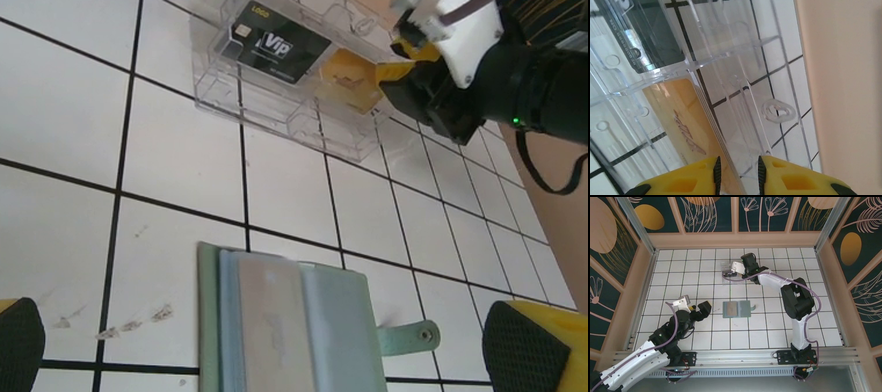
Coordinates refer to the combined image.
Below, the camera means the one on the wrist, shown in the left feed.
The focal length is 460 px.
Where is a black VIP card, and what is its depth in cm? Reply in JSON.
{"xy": [270, 48], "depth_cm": 38.2}
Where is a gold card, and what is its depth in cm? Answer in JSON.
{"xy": [348, 80], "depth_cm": 42.9}
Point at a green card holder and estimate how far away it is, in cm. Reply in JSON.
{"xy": [351, 332], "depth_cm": 34.0}
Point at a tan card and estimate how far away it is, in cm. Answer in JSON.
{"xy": [276, 332], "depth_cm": 29.5}
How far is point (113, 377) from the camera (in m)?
0.231
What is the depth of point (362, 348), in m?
0.339
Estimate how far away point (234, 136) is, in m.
0.375
